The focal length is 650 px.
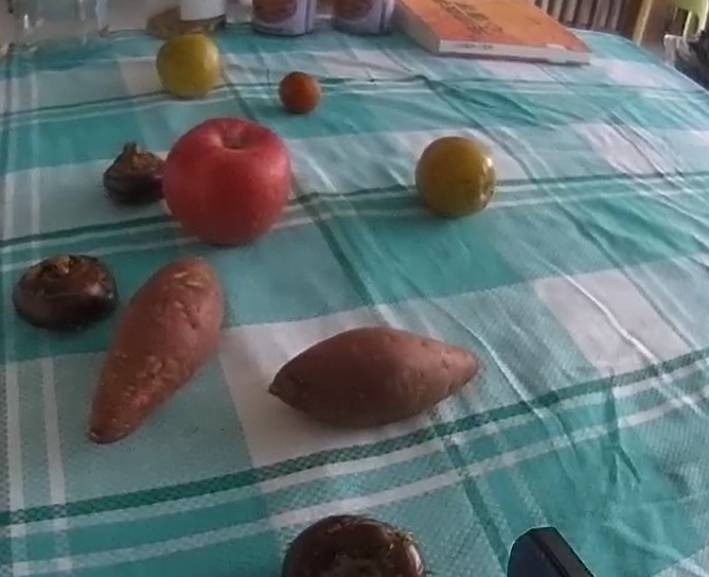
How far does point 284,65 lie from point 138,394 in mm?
402

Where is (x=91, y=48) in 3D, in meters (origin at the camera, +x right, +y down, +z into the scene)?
(-0.238, -0.232, 0.551)

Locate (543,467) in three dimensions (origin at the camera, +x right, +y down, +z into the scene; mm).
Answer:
(82, 73, 263)

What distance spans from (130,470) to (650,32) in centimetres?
244.2

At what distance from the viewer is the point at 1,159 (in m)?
0.390

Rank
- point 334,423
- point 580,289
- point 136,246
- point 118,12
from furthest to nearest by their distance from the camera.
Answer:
point 118,12 → point 580,289 → point 136,246 → point 334,423

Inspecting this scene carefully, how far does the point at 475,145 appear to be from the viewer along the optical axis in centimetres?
38.1

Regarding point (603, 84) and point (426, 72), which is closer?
point (426, 72)

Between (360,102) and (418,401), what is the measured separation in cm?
32.2

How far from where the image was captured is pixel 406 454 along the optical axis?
0.850 ft

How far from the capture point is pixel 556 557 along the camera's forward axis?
0.101m

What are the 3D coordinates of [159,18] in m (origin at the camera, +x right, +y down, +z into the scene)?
(-0.181, -0.268, 0.583)

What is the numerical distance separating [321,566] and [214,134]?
0.223m

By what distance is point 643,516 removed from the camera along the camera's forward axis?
0.252 m

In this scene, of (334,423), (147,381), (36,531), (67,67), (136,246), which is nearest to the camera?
(36,531)

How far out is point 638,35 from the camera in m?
1.973

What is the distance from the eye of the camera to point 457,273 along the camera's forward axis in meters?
0.360

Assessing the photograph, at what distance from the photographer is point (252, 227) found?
0.332m

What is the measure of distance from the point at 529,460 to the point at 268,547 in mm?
116

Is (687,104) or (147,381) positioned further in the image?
(687,104)

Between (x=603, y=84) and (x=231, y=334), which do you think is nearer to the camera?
(x=231, y=334)

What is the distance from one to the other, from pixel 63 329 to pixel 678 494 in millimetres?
292

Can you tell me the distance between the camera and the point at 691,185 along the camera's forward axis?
50.9 centimetres
